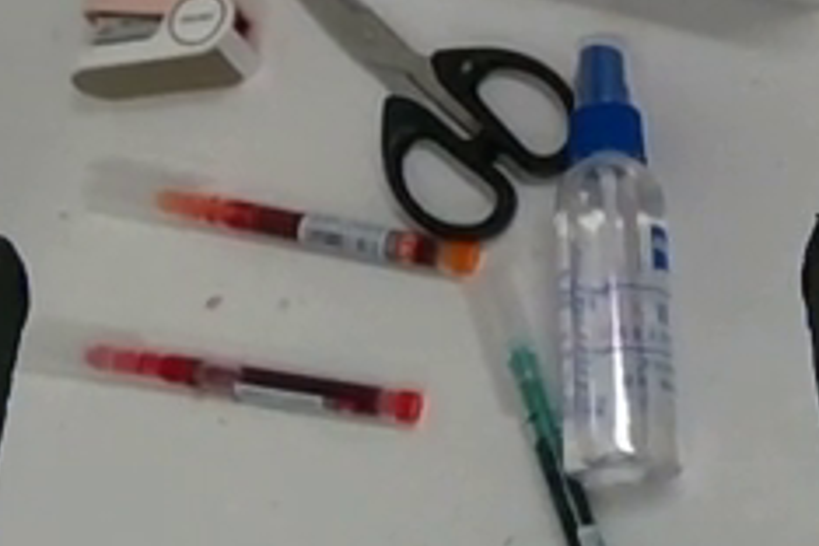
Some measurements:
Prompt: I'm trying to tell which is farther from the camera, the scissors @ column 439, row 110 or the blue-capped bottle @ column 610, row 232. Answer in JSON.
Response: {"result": "scissors"}

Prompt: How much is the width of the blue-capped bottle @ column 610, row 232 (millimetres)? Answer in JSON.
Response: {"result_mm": 30}

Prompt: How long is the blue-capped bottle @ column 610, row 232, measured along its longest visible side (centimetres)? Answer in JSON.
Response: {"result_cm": 13.0}

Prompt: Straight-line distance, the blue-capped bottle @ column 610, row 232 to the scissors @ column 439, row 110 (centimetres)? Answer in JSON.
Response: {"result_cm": 8.7}

